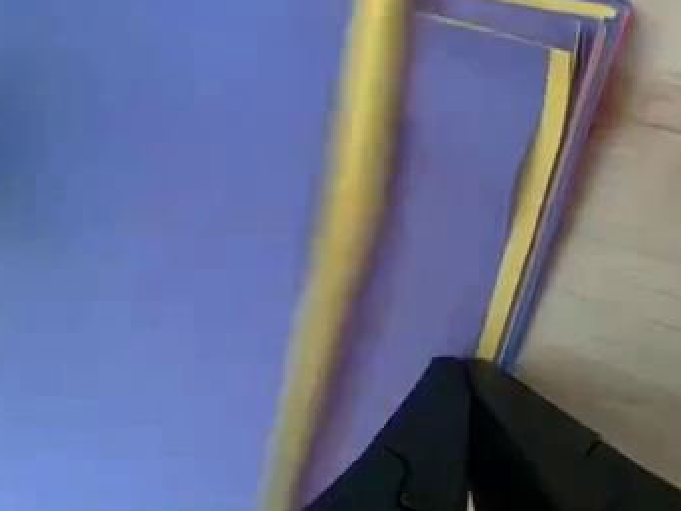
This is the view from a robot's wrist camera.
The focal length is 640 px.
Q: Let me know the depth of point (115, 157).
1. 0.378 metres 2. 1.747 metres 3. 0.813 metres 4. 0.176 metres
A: 4
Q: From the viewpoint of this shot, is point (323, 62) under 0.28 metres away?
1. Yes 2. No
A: 1
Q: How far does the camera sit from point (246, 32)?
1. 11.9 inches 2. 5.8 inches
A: 2
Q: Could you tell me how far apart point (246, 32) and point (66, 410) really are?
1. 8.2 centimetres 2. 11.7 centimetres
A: 2
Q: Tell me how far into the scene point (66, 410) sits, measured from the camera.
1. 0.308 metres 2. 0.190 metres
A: 2
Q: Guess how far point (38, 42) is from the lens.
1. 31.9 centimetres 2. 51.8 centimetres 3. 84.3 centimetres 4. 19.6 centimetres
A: 4
